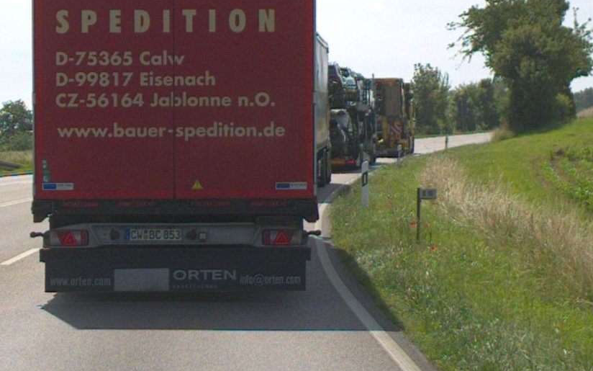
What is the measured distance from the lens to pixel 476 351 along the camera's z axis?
1667cm

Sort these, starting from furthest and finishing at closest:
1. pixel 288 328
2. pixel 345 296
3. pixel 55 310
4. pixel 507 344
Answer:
pixel 345 296 > pixel 55 310 > pixel 288 328 > pixel 507 344

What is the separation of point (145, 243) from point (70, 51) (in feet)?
5.91

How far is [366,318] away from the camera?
66.9 ft

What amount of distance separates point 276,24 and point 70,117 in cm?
197

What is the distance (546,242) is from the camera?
30353 mm

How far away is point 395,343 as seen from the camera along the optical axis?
1809 cm

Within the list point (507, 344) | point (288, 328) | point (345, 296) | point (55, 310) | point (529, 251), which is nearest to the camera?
point (507, 344)

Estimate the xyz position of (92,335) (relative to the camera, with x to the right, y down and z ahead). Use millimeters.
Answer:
(-1541, 1124, 18581)

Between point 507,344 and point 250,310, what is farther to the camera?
point 250,310

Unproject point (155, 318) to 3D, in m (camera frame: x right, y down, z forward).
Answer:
(-1.16, 1.08, 20.19)

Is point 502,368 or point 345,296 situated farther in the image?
point 345,296

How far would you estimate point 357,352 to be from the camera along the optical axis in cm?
1736

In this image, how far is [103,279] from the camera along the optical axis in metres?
21.7

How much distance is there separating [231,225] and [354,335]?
5224 mm

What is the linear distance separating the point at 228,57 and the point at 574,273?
572 centimetres

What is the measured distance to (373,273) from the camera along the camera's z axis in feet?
88.4

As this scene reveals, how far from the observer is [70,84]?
21556mm

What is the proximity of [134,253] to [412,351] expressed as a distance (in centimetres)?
697

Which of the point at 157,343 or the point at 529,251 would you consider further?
the point at 529,251

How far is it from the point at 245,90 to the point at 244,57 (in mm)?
283

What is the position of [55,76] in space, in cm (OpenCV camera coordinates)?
(-211, -95, 2153)

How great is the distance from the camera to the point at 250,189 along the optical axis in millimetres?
21705
